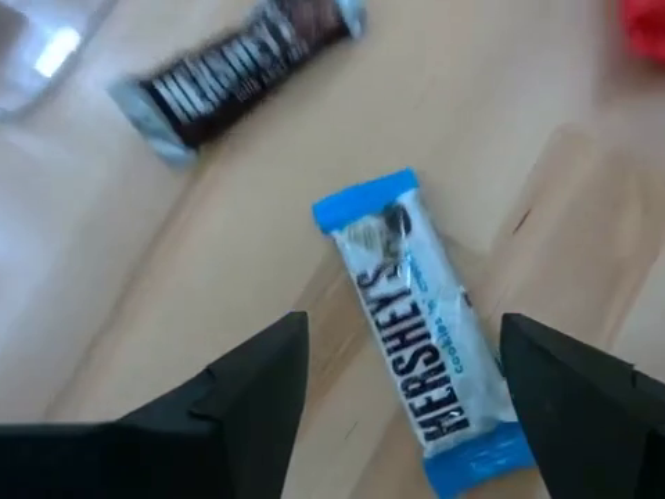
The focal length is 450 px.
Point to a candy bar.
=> (430,330)
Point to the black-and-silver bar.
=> (240,65)
